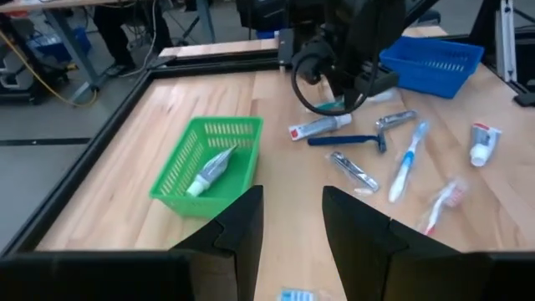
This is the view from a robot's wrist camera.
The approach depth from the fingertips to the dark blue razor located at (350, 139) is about 29.5 cm.
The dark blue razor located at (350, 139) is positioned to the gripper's right.
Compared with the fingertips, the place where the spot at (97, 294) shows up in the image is lower.
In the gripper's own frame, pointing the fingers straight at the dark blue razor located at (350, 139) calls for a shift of 11.1 cm to the right and 6.5 cm down.
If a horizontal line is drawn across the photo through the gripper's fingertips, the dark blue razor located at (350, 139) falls above it.
